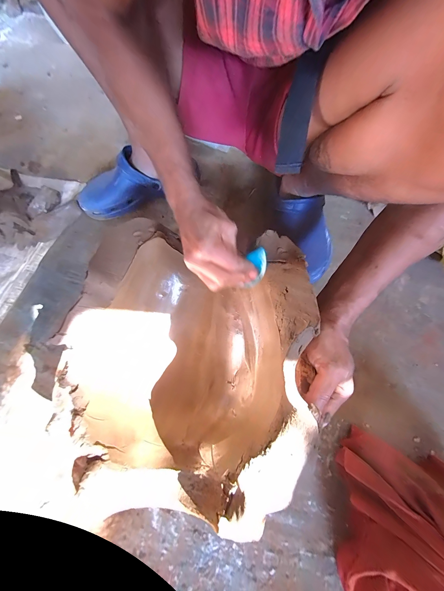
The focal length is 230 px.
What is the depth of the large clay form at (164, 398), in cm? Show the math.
Opposite edges: (259, 238), (257, 539)
Actual span ≈ 42.5 cm
Apparent span = sqrt((259 - 257)^2 + (539 - 238)^2) = 301 px
Distance = focal length * actual span / apparent span = 230 * 42.5 / 301 = 32.5 cm
